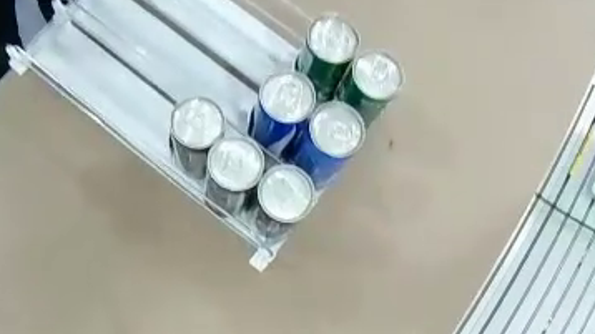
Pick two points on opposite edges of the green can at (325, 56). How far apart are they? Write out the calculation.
True size ≈ 4.6 cm
Edges: (305, 46), (348, 67)
Size in pixels = sqrt((348 - 305)^2 + (67 - 46)^2) = 48 px
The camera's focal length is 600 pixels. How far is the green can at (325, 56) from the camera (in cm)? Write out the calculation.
Distance = focal length * true size / size in pixels = 600 * 4.6 / 48 = 57.5 cm
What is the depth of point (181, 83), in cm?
68.0
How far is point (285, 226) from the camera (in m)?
0.548
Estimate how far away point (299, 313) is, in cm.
63.2
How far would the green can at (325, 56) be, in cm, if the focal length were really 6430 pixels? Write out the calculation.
Distance = focal length * true size / size in pixels = 6430 * 4.6 / 48 = 616.2 cm
